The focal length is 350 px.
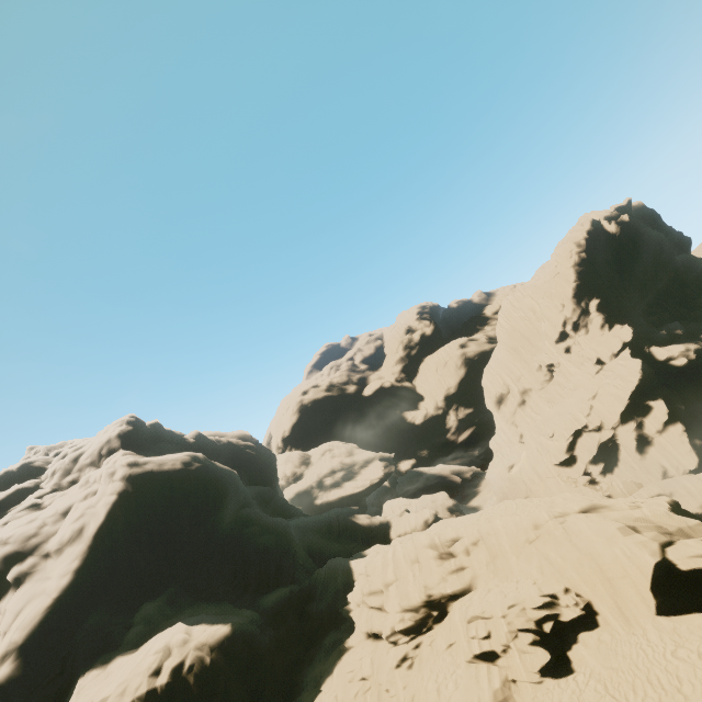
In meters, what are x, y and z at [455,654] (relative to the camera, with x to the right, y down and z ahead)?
(5.28, 15.30, 17.70)

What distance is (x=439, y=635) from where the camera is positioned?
19500mm

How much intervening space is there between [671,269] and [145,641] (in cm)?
8343

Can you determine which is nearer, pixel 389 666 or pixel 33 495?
pixel 389 666

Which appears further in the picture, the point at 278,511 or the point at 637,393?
the point at 278,511

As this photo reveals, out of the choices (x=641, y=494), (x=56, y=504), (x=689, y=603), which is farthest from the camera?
(x=641, y=494)

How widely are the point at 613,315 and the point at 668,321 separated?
8683 millimetres

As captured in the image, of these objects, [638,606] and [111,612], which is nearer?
[638,606]

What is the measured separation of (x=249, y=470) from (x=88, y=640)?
35855 mm

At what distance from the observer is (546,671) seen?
15.0 metres

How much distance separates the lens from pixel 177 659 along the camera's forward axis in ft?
66.1

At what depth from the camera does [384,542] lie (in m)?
46.0

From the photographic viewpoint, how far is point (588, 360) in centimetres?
5719

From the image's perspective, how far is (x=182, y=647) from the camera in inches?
824

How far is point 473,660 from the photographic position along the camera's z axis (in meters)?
16.8

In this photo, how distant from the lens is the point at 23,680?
2147 cm

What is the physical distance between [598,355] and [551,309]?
1099 centimetres

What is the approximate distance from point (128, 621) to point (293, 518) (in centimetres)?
2873

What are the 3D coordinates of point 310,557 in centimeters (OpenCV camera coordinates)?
(-453, 2342, 3975)

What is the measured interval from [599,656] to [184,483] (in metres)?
36.3

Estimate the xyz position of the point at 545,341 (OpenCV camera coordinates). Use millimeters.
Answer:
(36505, -1748, 65812)

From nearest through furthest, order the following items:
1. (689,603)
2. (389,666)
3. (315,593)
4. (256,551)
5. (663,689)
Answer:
1. (663,689)
2. (689,603)
3. (389,666)
4. (315,593)
5. (256,551)

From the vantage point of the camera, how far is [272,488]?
58.7 m
